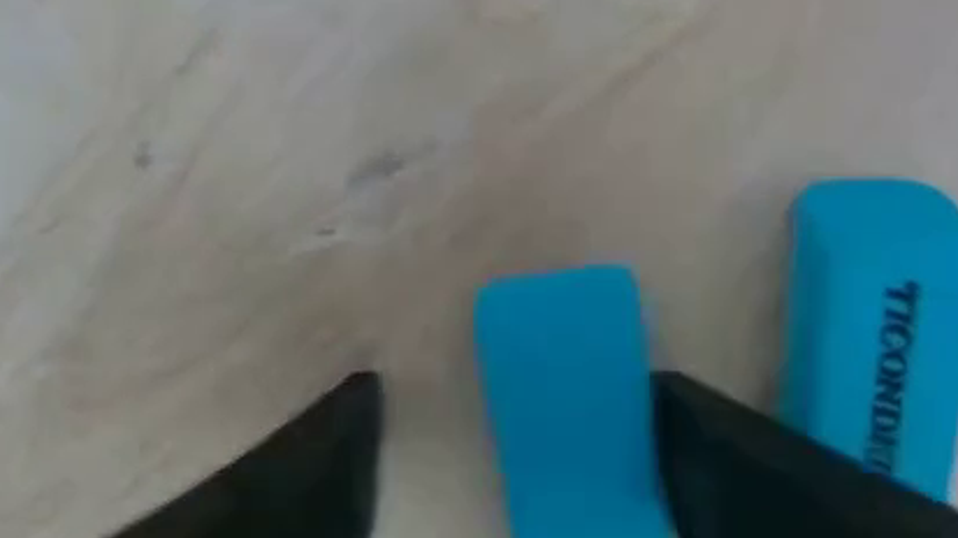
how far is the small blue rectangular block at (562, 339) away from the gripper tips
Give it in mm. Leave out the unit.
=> 24
